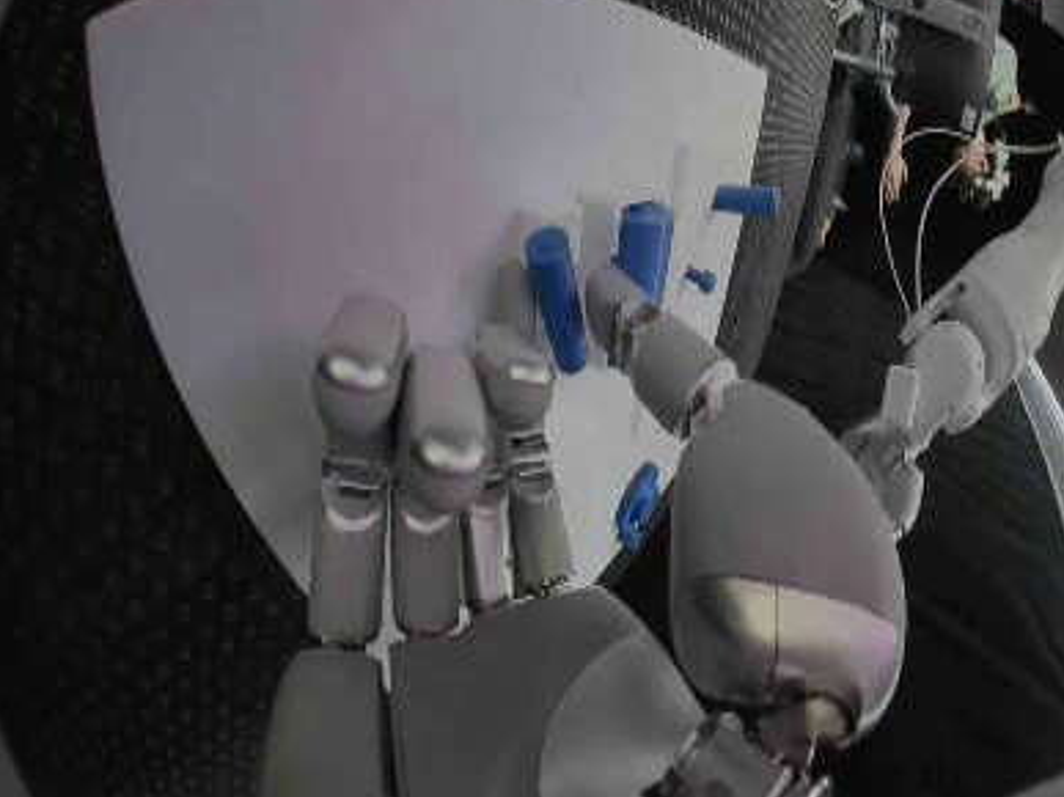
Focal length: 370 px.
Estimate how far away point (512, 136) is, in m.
0.110
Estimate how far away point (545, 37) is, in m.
0.104
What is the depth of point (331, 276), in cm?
8.3
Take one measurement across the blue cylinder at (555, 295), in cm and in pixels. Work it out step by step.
Physical span ≈ 5.5 cm
Edge pixels: (542, 230), (571, 373)
Span in pixels = √((571 − 542)² + (373 − 230)²) = 146 px
